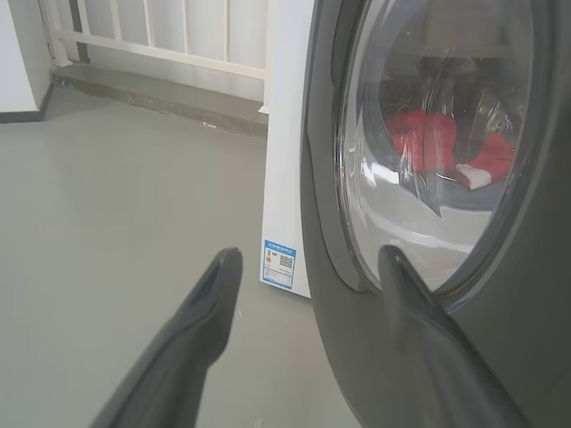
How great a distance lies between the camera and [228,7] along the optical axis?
1.297 meters

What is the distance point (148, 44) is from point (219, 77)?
316 mm

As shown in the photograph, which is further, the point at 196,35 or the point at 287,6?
the point at 196,35

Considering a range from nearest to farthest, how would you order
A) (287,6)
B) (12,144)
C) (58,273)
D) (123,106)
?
1. (287,6)
2. (58,273)
3. (12,144)
4. (123,106)

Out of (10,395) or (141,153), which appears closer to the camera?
(10,395)

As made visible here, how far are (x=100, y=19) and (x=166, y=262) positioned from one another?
1.280 m

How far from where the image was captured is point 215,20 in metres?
1.352

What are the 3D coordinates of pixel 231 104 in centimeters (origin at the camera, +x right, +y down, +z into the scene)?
(-23.2, -47.3, 152.9)

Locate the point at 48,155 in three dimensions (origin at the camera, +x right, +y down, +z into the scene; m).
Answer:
(-0.803, -0.195, 1.208)

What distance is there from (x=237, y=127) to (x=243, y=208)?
1.857ft

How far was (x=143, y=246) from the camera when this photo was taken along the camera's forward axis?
2.819 ft

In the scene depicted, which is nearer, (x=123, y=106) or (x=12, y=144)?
(x=12, y=144)

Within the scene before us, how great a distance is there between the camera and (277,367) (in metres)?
0.613

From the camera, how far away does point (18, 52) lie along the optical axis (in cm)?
132.7

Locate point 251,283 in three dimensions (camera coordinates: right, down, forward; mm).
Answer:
(-77, 160, 782)

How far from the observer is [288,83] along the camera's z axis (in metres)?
0.516

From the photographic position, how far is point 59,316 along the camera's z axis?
2.201 feet

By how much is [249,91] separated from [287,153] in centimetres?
108.0

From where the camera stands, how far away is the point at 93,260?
0.808 metres

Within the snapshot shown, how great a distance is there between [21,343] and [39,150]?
860 millimetres

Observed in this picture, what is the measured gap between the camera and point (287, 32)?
19.20 inches

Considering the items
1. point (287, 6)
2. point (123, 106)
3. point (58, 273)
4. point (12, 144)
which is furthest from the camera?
point (123, 106)

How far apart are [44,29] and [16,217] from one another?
1095 mm
